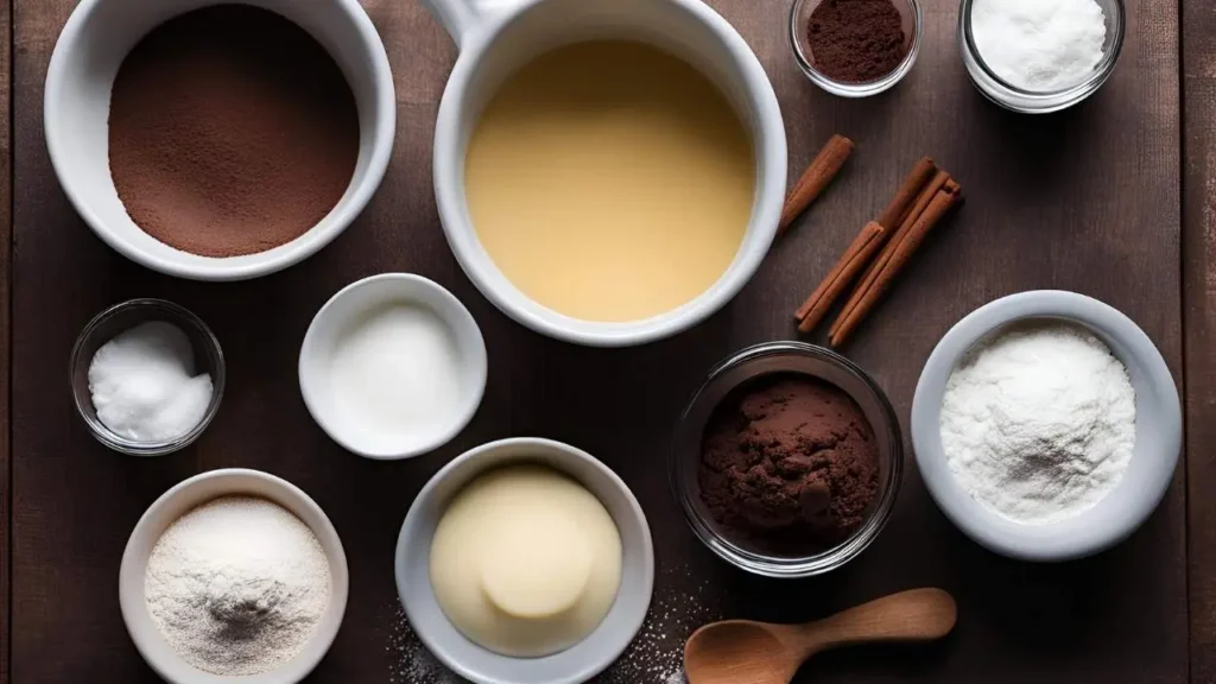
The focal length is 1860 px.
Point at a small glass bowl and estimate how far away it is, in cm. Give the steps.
Position in the image: (770, 367)
Opposite edges: (728, 561), (836, 354)
Size in the image = √((836 − 728)² + (561 − 354)²) = 233 px
True size ≈ 9.7 cm
Distance = focal length × true size ÷ size in the image = 1860 × 9.7 ÷ 233 = 77.4 cm
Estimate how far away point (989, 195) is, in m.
0.797
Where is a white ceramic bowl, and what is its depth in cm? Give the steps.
Position in the image: (1144, 455)
Opposite edges: (939, 343), (1156, 506)
Size in the image = √((1156 − 939)² + (506 − 343)²) = 271 px
True size ≈ 11.2 cm
Distance = focal length × true size ÷ size in the image = 1860 × 11.2 ÷ 271 = 76.9 cm
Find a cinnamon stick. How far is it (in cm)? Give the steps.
Position in the image: (894, 242)
Opposite edges: (828, 334), (944, 172)
Size in the image = √((944 − 828)² + (334 − 172)²) = 199 px
True size ≈ 8.5 cm
Distance = focal length × true size ÷ size in the image = 1860 × 8.5 ÷ 199 = 79.4 cm
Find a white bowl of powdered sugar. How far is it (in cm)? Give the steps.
Position in the image: (1046, 425)
Opposite edges: (956, 325), (1138, 525)
Size in the image = √((1138 − 956)² + (525 − 325)²) = 270 px
True size ≈ 11.2 cm
Distance = focal length × true size ÷ size in the image = 1860 × 11.2 ÷ 270 = 77.2 cm
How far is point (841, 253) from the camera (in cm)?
79.4
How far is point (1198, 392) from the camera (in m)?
0.797
